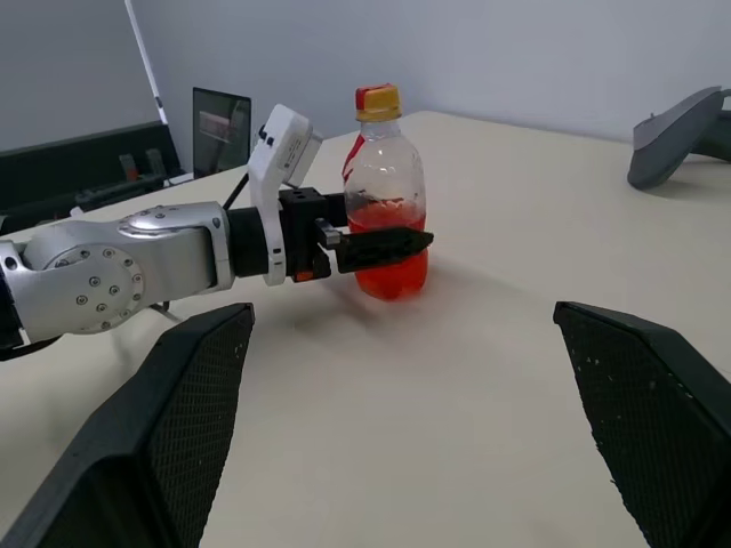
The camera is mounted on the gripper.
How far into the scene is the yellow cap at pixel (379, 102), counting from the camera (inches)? ~10.9 in
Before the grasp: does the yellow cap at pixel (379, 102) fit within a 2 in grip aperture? yes
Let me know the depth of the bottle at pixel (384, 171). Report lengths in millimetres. ~301 mm
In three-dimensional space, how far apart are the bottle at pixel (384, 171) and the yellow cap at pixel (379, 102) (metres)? ~0.045 m
